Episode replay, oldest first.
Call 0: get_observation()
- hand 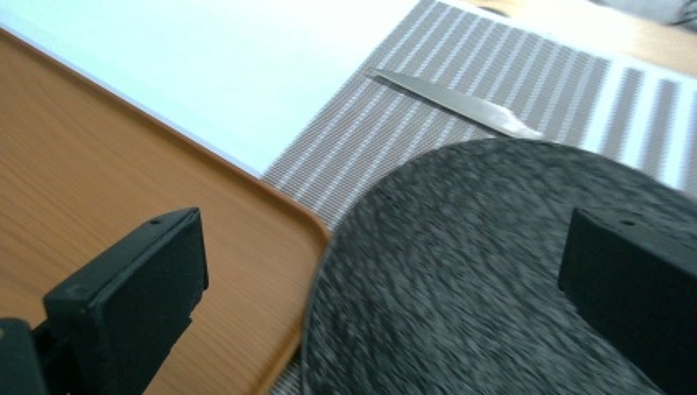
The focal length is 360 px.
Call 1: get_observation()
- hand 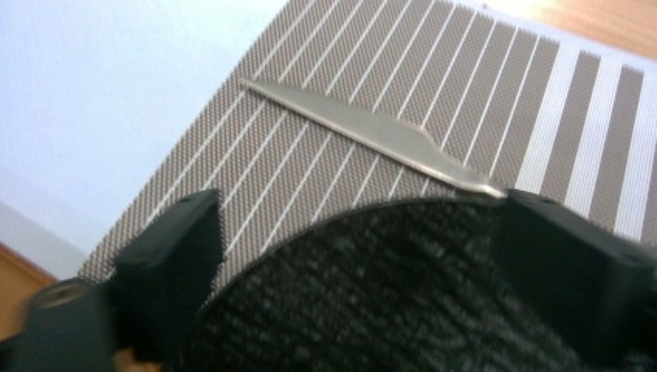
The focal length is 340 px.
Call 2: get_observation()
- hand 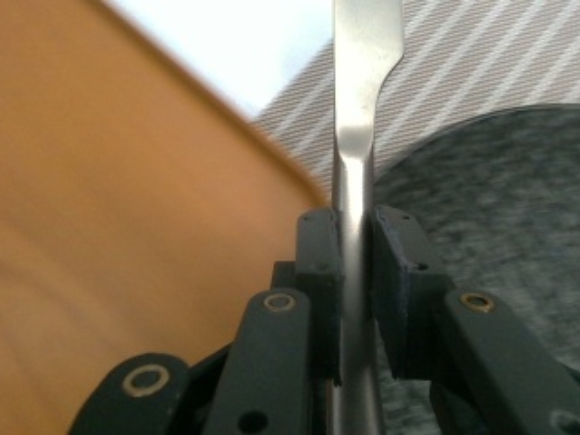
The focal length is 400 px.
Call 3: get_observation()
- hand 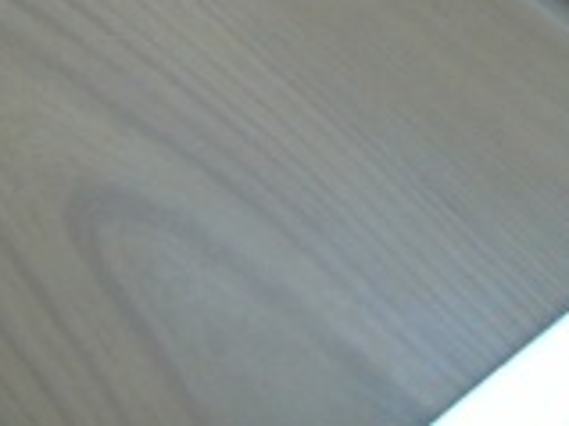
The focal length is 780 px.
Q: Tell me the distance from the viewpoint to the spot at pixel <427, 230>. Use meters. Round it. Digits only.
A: 0.17
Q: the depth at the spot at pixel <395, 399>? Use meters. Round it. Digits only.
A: 0.16
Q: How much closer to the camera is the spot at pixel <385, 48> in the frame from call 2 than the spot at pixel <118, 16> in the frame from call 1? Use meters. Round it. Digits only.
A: 0.09
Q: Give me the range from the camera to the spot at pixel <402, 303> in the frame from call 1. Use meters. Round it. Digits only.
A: 0.12
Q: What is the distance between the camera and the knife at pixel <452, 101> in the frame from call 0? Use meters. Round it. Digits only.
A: 0.23
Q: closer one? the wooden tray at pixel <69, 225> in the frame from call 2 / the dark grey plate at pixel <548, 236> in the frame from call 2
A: dark grey plate
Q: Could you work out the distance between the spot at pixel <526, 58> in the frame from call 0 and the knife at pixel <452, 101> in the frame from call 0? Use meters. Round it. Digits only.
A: 0.08
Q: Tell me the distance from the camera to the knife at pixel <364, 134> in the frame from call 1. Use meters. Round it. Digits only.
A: 0.16
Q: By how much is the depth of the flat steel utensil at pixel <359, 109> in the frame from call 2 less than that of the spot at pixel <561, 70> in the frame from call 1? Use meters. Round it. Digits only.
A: 0.08
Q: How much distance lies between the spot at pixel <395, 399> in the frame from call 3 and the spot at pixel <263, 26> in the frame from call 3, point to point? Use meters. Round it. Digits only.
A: 0.10
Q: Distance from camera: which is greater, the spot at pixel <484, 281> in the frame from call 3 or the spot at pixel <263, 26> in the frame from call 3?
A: spot at pixel <263, 26> in the frame from call 3
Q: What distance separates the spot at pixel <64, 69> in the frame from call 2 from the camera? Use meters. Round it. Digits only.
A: 0.20
